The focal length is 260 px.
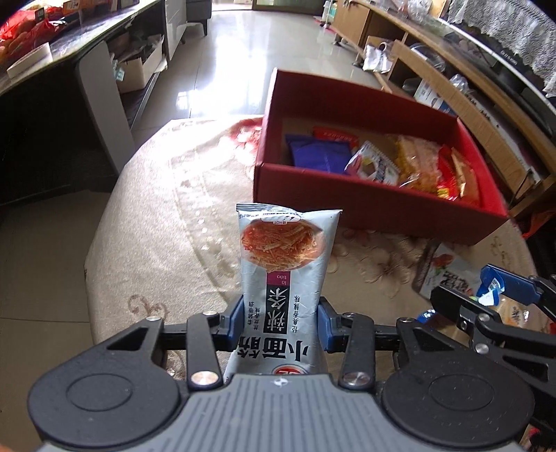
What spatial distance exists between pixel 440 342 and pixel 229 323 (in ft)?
0.276

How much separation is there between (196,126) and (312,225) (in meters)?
0.233

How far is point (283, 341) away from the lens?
0.133 m

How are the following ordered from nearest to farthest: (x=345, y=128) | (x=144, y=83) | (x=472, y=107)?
1. (x=345, y=128)
2. (x=472, y=107)
3. (x=144, y=83)

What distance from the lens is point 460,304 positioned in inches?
4.58

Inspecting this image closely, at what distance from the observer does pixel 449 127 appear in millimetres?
296

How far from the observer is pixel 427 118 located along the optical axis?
0.961ft

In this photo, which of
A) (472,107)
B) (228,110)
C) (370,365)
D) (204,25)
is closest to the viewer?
(370,365)

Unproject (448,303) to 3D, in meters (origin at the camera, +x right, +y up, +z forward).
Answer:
(0.099, -0.036, 0.127)

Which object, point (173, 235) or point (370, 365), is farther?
point (173, 235)

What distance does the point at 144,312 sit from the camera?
0.616 ft

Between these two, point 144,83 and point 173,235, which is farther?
point 144,83

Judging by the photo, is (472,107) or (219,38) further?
(219,38)

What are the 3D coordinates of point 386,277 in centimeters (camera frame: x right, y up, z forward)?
(10.1, -3.5, 22.9)

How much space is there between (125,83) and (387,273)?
77.0 centimetres

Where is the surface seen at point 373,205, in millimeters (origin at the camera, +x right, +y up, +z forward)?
(80, 31, 211)

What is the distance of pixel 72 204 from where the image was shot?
1.323 ft

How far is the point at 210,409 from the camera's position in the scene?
49 mm

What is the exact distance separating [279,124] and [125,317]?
0.906 feet

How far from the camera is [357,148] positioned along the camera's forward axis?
29.3cm

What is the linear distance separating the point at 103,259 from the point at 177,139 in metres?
0.164

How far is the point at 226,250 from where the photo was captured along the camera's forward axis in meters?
0.223

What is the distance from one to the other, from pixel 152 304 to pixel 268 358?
117 millimetres
